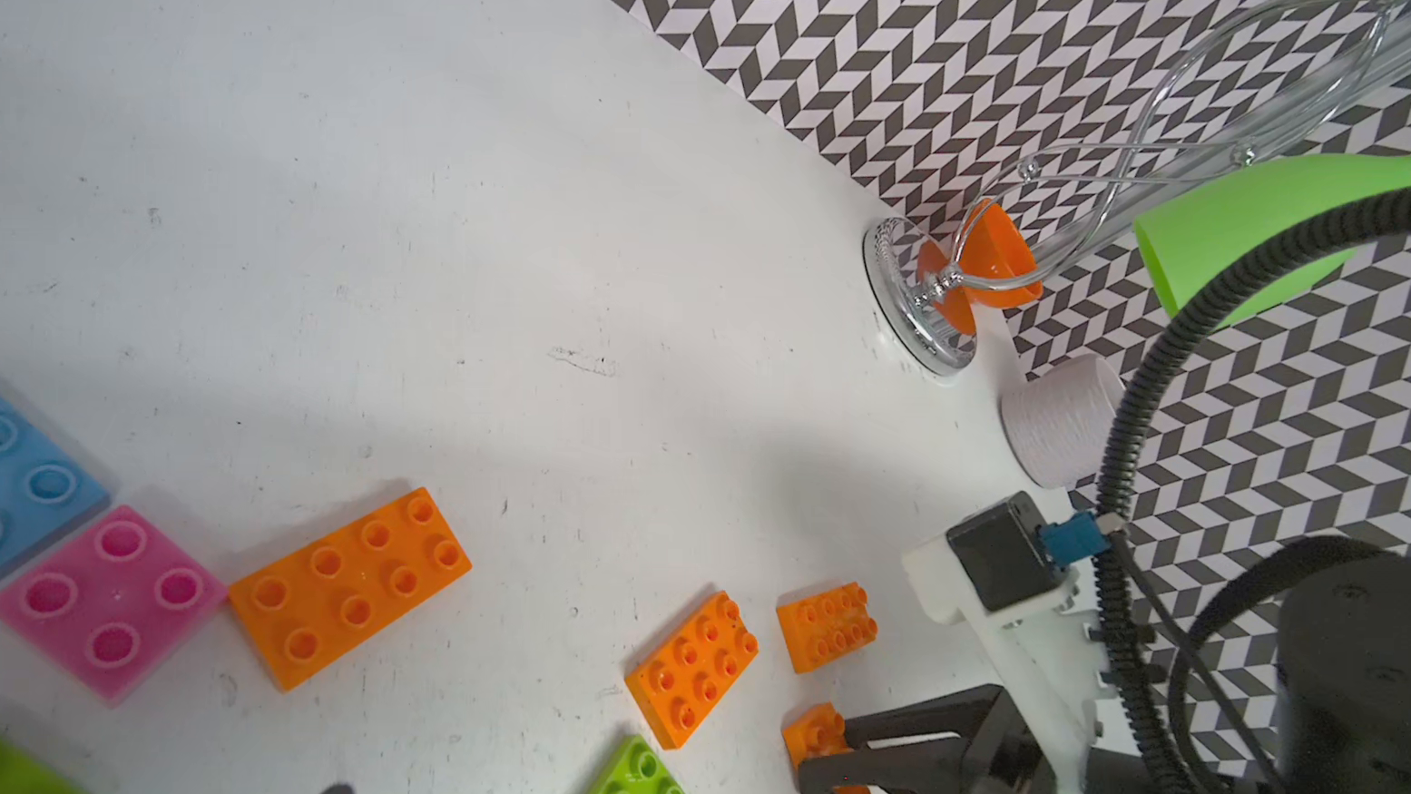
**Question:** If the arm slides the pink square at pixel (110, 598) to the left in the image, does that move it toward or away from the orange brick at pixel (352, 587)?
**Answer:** Away from

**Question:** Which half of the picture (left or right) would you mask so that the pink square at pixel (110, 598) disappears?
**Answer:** Left

